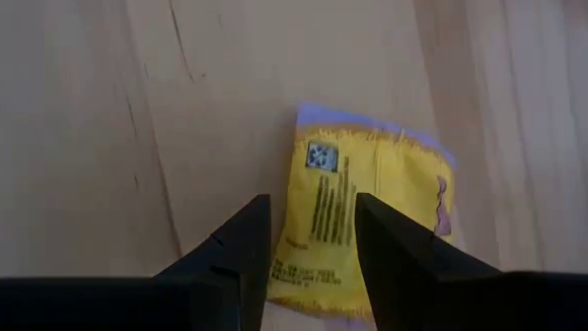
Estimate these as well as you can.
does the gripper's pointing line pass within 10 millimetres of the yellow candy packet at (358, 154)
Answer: no
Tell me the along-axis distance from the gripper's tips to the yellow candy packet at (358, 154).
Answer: ~1.4 centimetres
